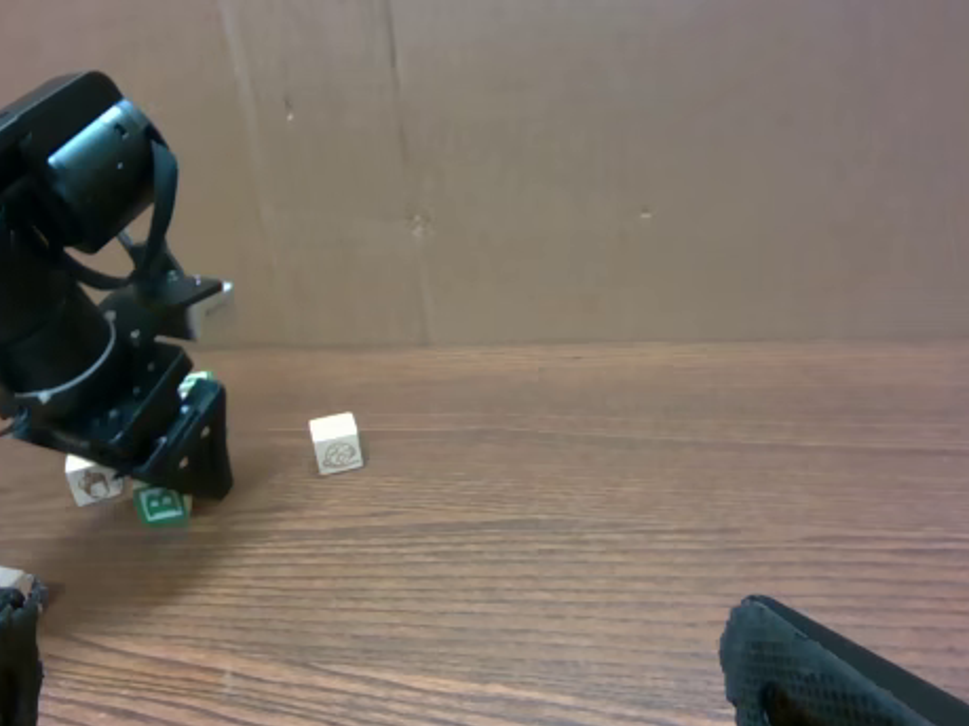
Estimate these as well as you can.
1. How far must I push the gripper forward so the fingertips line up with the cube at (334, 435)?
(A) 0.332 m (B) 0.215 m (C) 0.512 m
A
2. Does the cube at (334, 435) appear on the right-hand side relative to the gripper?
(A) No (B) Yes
A
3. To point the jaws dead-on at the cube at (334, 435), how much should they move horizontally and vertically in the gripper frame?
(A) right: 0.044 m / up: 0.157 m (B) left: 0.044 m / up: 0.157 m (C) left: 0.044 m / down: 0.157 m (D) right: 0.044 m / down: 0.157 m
C
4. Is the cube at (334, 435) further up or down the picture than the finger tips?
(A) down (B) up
B
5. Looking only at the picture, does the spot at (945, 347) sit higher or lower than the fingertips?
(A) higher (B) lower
A
